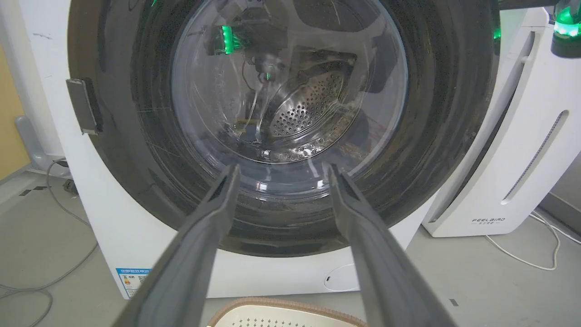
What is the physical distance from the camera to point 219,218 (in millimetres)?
82

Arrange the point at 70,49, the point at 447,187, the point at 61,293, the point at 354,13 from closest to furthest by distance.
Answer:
the point at 70,49 → the point at 354,13 → the point at 61,293 → the point at 447,187

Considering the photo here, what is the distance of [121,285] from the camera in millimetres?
437

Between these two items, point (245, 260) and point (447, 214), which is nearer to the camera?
point (245, 260)

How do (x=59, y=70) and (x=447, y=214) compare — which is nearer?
(x=59, y=70)

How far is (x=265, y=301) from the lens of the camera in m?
0.38

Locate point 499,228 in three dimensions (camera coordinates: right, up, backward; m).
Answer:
(0.794, -0.261, -0.780)

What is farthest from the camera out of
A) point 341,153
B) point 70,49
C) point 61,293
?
point 61,293

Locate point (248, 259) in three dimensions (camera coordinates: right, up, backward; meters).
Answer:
(-0.077, -0.200, -0.438)

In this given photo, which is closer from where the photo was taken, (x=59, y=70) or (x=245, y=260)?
(x=59, y=70)

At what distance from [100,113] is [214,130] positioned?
136 mm

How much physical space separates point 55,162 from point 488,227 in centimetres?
160.9

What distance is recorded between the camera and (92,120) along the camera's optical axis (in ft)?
0.79

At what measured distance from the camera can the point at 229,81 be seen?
1.027ft

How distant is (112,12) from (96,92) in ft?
0.28

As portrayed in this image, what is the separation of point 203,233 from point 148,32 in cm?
25.5

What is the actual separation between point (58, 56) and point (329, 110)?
35.0cm

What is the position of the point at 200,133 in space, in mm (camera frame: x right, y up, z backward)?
(-127, 37, -325)

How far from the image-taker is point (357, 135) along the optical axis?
1.197 feet

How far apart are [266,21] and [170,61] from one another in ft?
0.42

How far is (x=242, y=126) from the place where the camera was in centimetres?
34.9

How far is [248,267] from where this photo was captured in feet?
1.48

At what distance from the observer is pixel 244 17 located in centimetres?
26.6
